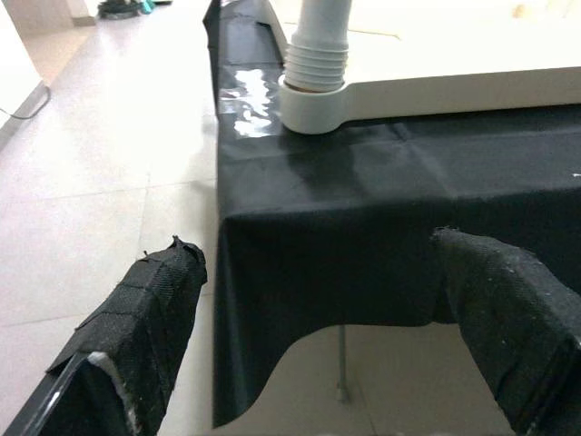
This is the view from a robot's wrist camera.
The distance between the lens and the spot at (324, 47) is 25 cm.
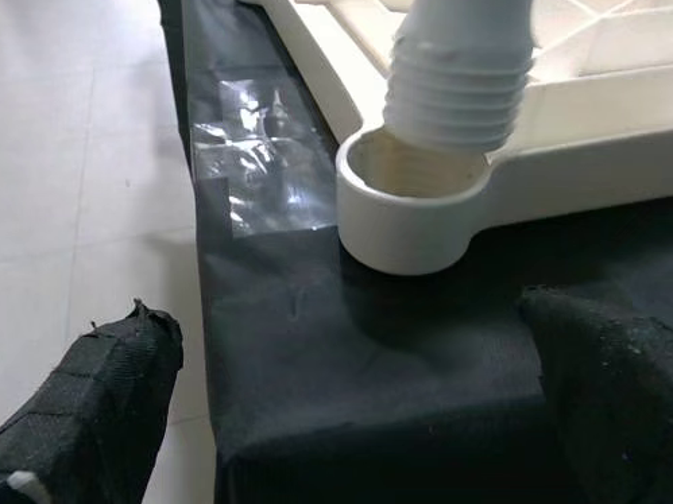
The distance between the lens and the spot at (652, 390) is 7 cm.
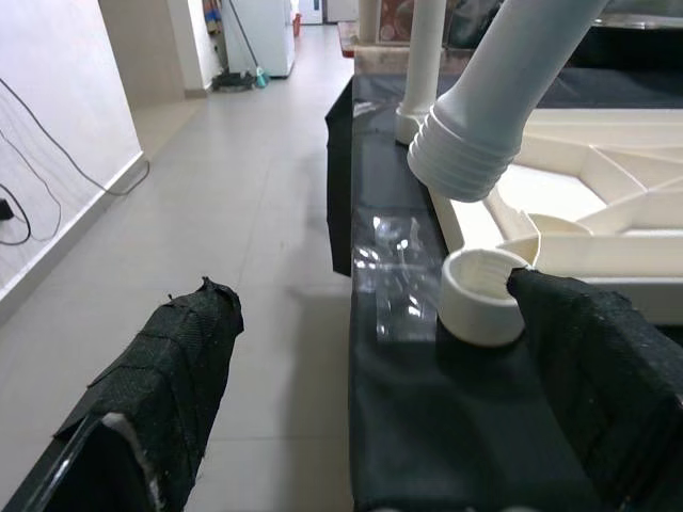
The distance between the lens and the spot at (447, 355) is 25 cm.
